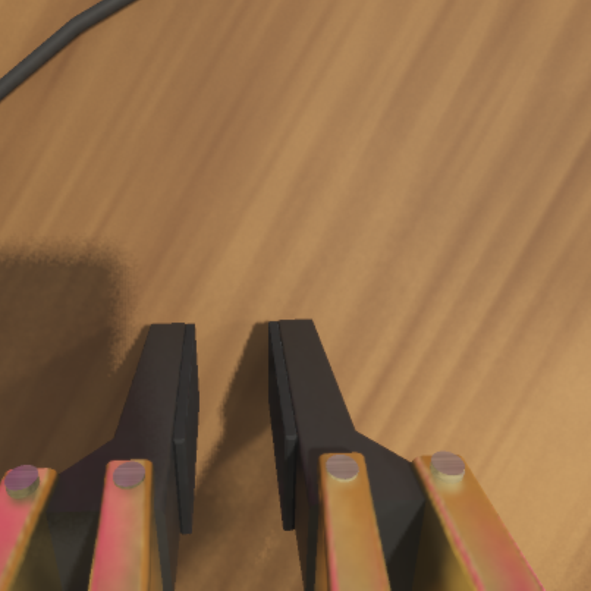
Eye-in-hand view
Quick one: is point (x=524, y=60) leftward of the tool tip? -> no
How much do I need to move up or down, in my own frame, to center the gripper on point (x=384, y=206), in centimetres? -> I'd say 3.1cm up.
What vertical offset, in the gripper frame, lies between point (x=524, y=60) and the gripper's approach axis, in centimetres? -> Just 6.2cm up.
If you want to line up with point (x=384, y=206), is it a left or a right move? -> Pretty sure it's right.
